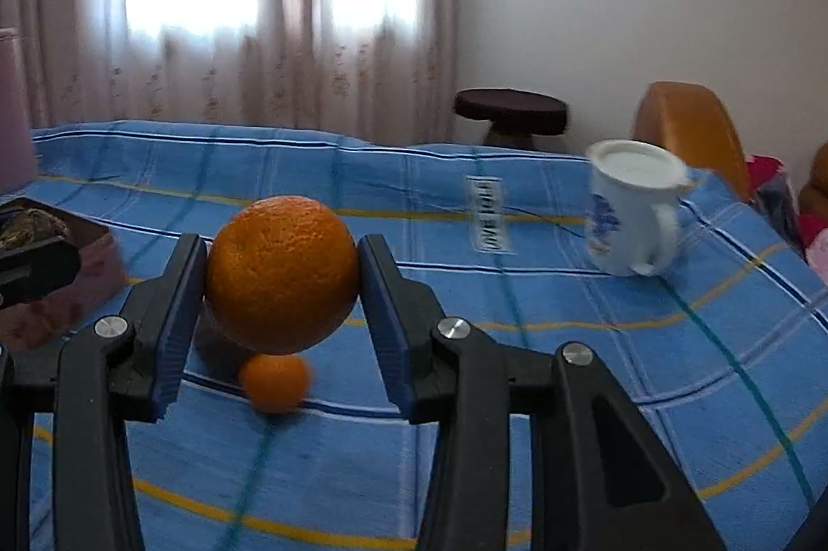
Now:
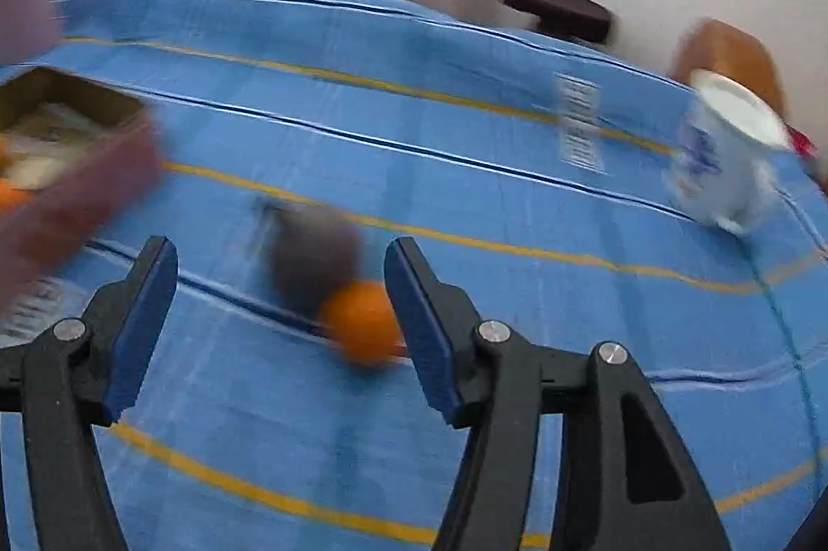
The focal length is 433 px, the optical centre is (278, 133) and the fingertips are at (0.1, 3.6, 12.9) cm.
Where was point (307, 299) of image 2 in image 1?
[223, 365]
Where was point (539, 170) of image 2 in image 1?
[448, 261]
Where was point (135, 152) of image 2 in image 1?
[98, 266]
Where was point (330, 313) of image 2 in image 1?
[245, 377]
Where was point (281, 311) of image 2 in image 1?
[208, 379]
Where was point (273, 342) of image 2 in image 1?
[201, 400]
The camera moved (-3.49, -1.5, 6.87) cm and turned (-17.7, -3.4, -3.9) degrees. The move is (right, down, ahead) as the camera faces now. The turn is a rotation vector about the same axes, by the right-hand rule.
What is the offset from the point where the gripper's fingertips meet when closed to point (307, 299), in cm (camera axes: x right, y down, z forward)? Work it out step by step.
In image 1: (223, 365)
Lens distortion: too large to triangulate
Depth by eye ≈ 17.3 cm
Right of the camera ≈ 1.2 cm
Down from the camera ≈ 7.0 cm
From the fingertips = (right, down, depth) - fingertips = (1.2, 7.0, 17.3) - (0.1, 3.6, 12.9) = (1.1, 3.4, 4.4) cm
Between the fingers? no
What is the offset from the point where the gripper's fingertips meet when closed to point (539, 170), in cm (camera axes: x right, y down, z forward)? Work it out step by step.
In image 1: (448, 261)
Lens distortion: too large to triangulate
Depth by eye ≈ 27.4 cm
Right of the camera ≈ 19.1 cm
Down from the camera ≈ 2.7 cm
From the fingertips = (right, down, depth) - fingertips = (19.1, 2.7, 27.4) - (0.1, 3.6, 12.9) = (19.0, -0.9, 14.5) cm
Between the fingers? no
